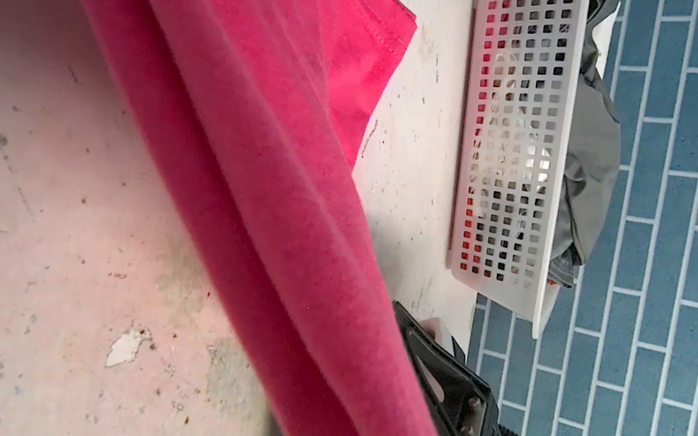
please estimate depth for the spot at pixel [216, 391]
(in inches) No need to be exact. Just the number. 9
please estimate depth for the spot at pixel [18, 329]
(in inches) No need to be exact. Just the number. 6
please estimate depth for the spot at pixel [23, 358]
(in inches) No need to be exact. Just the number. 6
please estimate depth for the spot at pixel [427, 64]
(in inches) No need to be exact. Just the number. 15
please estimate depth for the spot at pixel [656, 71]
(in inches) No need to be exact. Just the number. 25
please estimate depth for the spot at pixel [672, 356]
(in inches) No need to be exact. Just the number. 23
